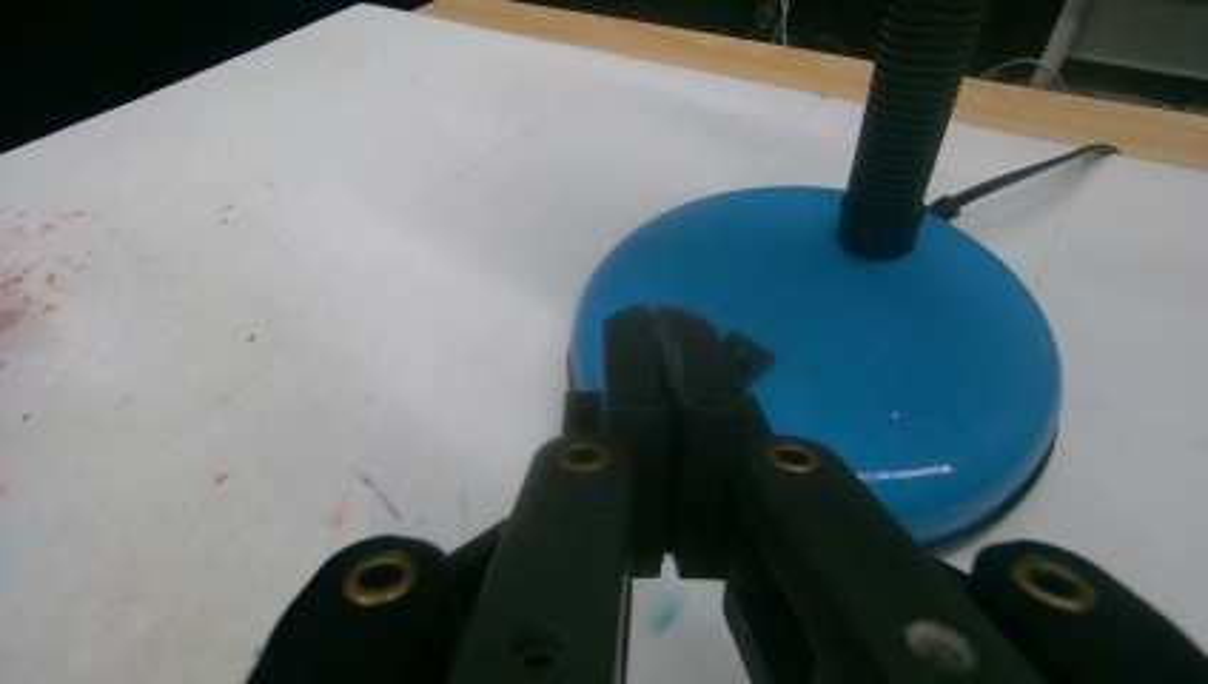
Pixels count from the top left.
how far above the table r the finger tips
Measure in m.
0.068 m.
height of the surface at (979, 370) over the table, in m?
0.025 m.
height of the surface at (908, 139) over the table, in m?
0.065 m.
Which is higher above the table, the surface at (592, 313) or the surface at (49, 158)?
The surface at (592, 313).
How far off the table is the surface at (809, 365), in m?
0.026 m.
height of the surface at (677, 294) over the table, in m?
0.027 m.
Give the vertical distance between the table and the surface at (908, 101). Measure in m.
0.075 m.
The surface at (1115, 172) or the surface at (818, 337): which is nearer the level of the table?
The surface at (1115, 172).
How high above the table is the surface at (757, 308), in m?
0.027 m.
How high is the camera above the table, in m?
0.153 m.
